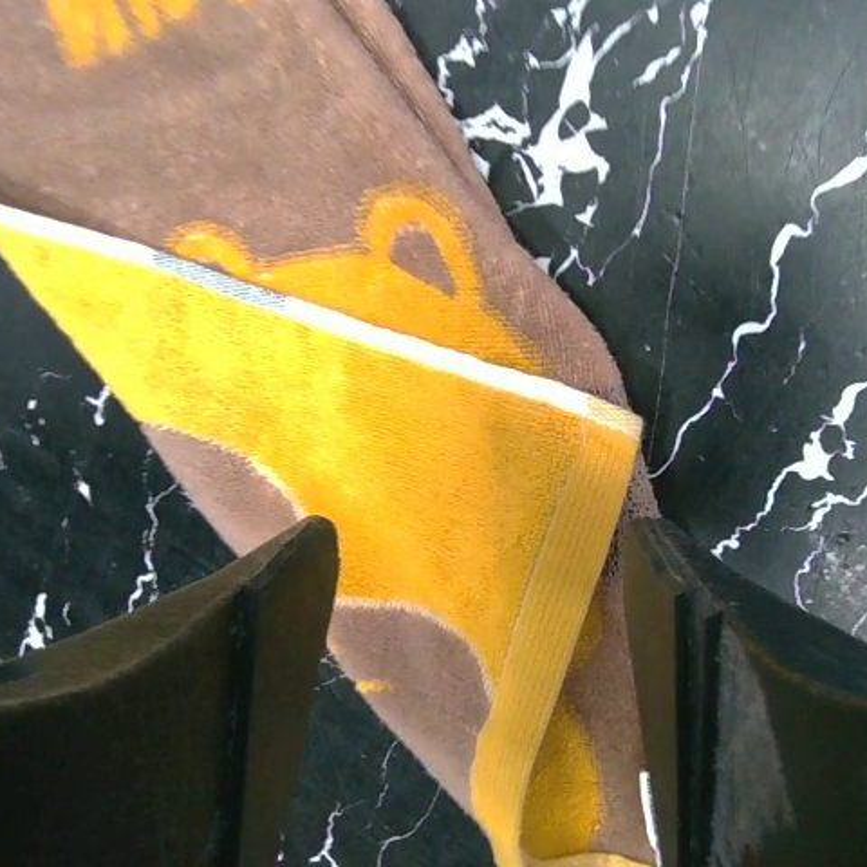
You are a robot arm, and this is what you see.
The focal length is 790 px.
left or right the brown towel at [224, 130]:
Left.
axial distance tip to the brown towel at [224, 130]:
122 mm.
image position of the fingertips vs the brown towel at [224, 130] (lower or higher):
Lower.
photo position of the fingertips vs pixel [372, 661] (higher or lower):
Higher.
